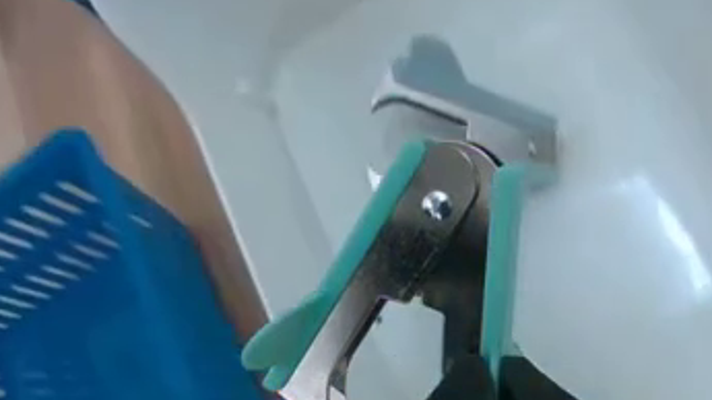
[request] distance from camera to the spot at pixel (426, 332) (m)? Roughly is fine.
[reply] 0.20 metres
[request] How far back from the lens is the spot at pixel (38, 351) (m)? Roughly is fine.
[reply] 0.25 metres
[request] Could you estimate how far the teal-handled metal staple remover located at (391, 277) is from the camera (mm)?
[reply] 118 millimetres
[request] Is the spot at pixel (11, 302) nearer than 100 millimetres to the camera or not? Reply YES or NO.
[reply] NO
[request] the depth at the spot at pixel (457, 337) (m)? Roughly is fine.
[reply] 0.11 metres
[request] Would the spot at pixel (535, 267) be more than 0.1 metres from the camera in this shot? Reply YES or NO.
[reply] YES
